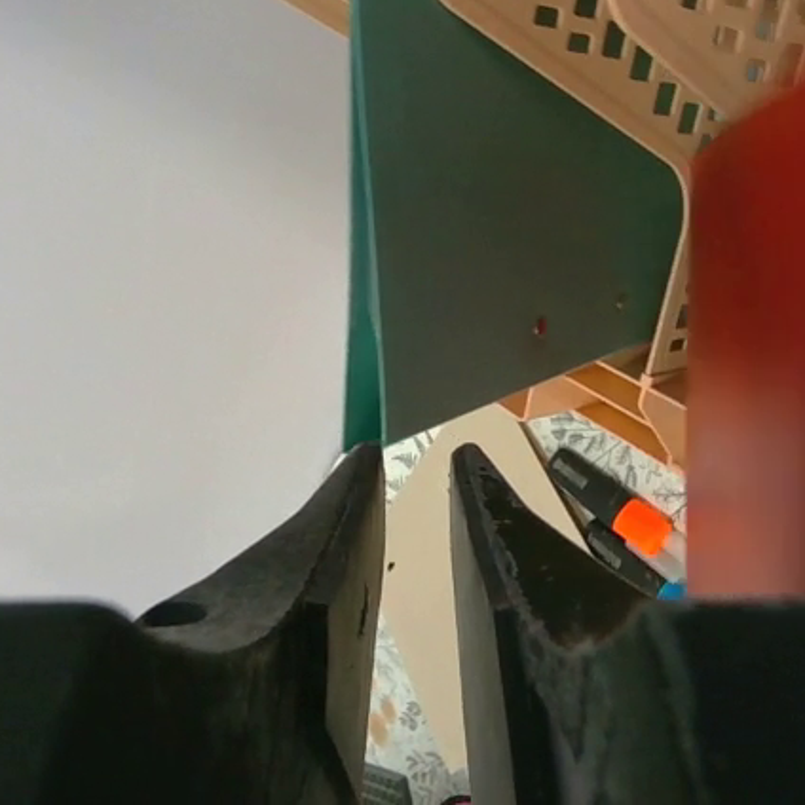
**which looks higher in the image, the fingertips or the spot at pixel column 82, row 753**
The fingertips.

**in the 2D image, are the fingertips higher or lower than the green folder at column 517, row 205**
Lower.

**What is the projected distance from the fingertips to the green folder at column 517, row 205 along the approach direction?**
176 mm.

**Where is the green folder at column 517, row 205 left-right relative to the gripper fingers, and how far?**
Right 39 mm.

